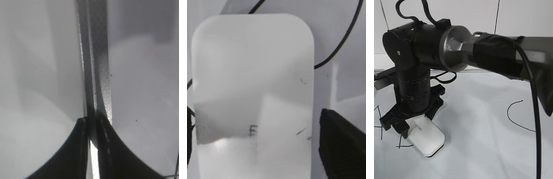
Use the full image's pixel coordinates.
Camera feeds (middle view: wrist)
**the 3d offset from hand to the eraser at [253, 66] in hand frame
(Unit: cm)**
You'd move 0.0 centimeters left, 3.1 centimeters up and 0.5 centimeters forward.

